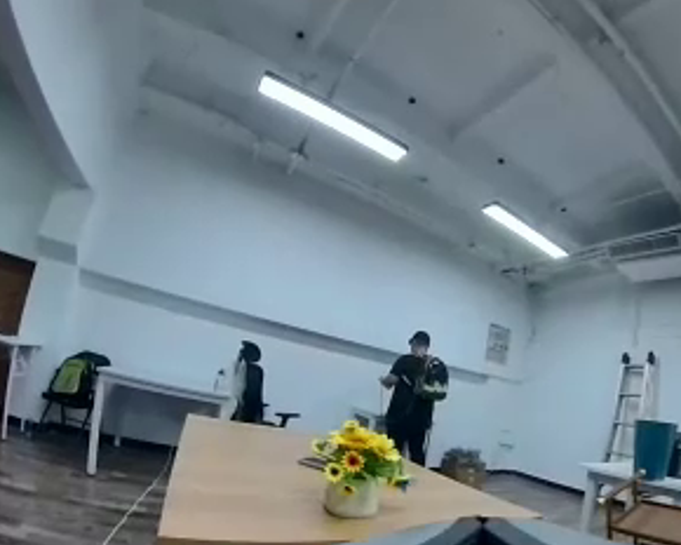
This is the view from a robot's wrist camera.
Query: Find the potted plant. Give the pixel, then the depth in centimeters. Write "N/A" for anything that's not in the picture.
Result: x=353, y=468, 56 centimeters
